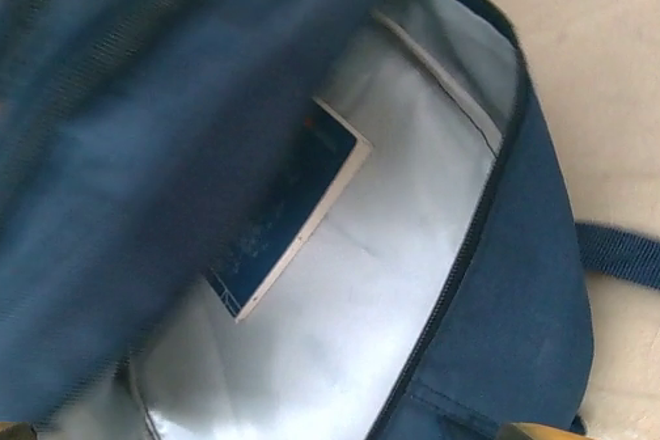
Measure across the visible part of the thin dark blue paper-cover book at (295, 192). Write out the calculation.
Real size: about 13.5 cm
Opposite edges: (220, 299), (345, 123)
Size in pixels = sqrt((345 - 220)^2 + (299 - 123)^2) = 216 px
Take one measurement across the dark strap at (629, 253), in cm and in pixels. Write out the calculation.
Real size: about 2.0 cm
Opposite edges: (622, 280), (636, 233)
Size in pixels = sqrt((636 - 622)^2 + (280 - 233)^2) = 49 px
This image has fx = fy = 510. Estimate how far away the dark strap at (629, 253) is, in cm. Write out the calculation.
Distance from the camera = focal length * real size / size in pixels = 510 * 2.0 / 49 = 20.8 cm
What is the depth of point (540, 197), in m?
0.187
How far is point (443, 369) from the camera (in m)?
0.194
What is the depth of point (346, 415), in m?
0.285
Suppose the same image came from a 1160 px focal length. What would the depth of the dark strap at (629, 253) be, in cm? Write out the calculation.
Distance from the camera = focal length * real size / size in pixels = 1160 * 2.0 / 49 = 47.3 cm
